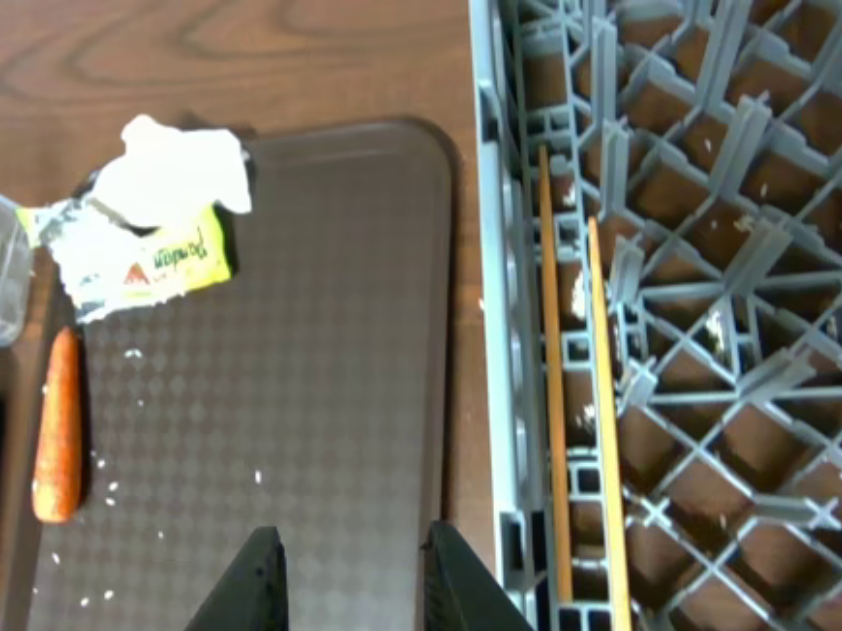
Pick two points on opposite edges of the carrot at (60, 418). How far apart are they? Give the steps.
Actual size ≈ 13.5 cm
Endpoints: (55, 522), (65, 328)
Size in the image = √((65 − 55)² + (522 − 328)²) = 194 px
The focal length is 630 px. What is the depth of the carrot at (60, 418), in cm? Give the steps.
Depth = focal length × actual size / size in the image = 630 × 13.5 / 194 = 43.8 cm
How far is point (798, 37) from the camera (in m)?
0.329
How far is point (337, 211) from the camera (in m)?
0.409
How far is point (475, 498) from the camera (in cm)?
34.3
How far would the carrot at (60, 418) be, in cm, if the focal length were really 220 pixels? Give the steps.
Depth = focal length × actual size / size in the image = 220 × 13.5 / 194 = 15.3 cm
